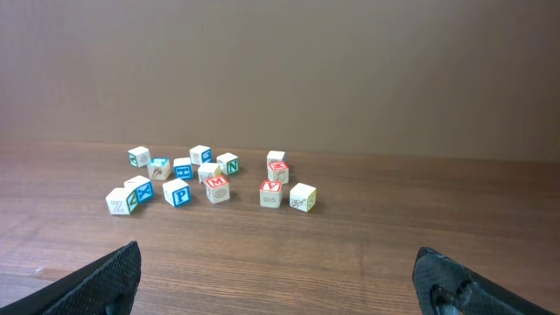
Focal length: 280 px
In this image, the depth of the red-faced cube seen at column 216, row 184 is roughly 0.446 m.
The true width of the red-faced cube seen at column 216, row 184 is 0.034 m.
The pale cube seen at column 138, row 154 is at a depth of 0.556 m.
